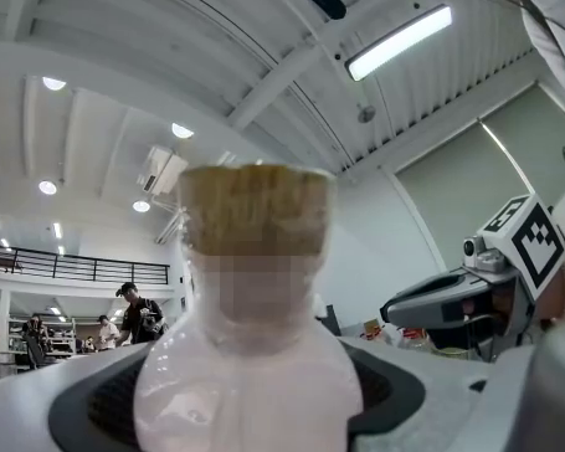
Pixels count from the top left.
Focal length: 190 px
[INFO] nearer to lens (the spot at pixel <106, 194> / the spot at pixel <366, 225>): spot at pixel <366, 225>
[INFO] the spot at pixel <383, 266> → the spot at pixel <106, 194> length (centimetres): 774
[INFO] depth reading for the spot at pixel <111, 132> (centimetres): 349
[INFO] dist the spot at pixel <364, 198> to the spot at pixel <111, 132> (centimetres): 605
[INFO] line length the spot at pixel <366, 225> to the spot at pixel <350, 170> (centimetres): 91
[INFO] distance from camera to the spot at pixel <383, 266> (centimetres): 256
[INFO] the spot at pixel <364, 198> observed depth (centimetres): 294
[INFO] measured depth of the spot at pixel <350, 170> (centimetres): 303
